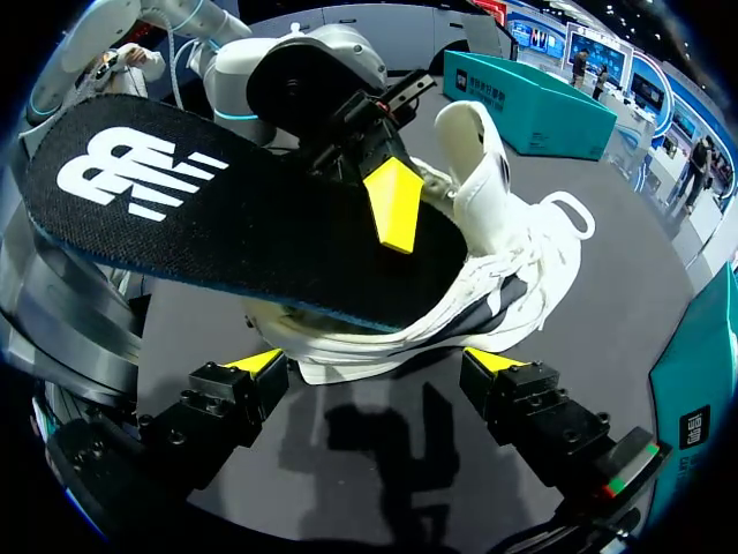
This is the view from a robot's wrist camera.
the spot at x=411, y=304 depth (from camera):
0.11 meters.
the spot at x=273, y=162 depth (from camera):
0.08 meters.
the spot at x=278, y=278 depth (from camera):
0.07 meters.
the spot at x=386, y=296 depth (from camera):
0.10 meters.
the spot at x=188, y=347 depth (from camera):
0.20 meters.
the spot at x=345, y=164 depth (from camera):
0.14 meters.
